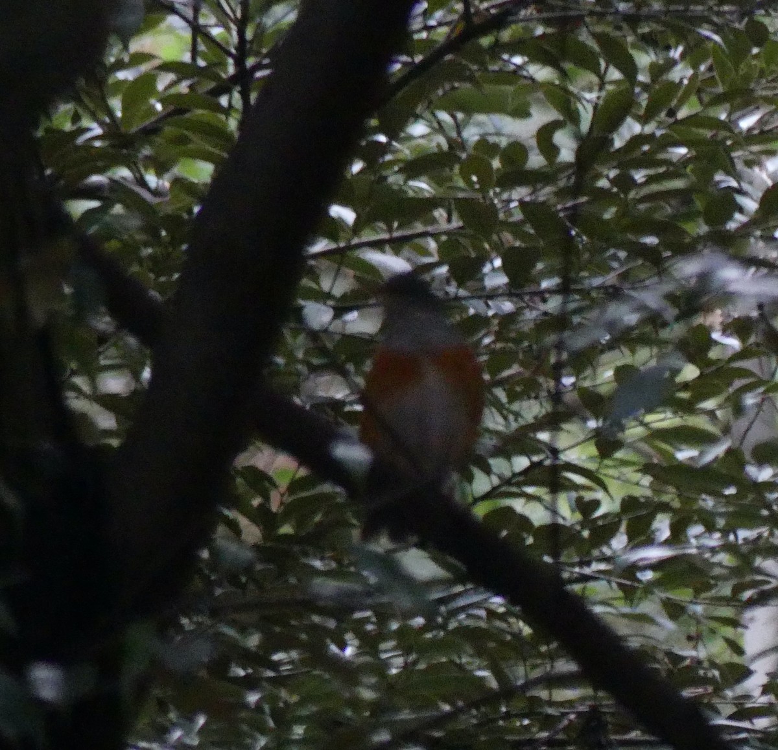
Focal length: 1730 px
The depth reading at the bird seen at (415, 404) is 5 feet.
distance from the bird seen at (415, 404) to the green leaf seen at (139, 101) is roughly 1 foot
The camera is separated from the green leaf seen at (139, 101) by 4 feet.
